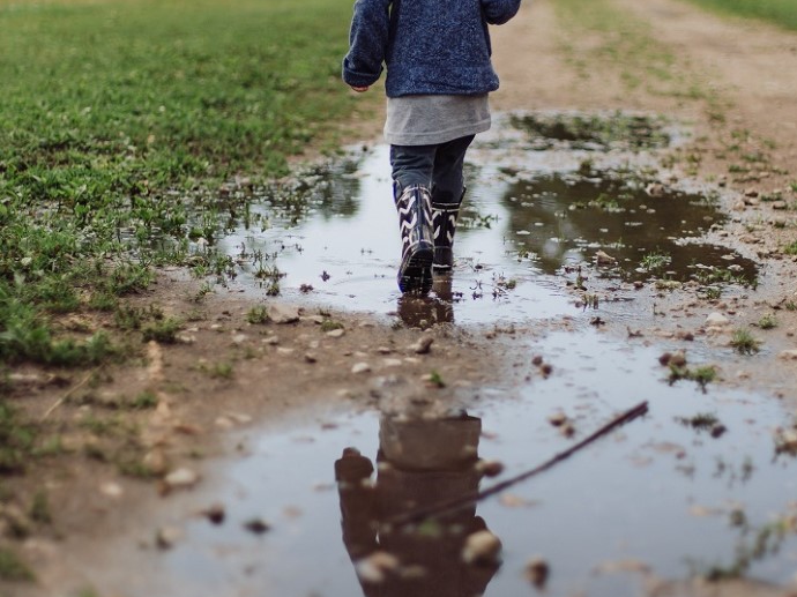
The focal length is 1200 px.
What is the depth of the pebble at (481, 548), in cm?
326.0
